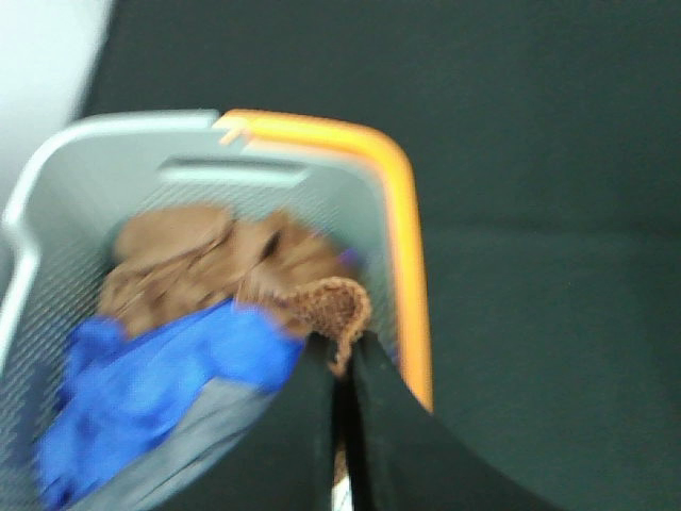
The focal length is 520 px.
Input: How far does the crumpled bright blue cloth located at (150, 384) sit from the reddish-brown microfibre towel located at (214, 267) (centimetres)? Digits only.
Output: 11.0
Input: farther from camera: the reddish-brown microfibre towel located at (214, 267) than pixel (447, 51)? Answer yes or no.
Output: No.
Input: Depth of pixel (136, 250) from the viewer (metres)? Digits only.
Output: 0.456
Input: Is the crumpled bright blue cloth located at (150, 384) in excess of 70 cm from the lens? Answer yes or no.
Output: No.
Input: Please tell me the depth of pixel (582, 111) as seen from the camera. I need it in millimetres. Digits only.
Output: 654
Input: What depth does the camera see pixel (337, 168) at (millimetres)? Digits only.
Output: 413
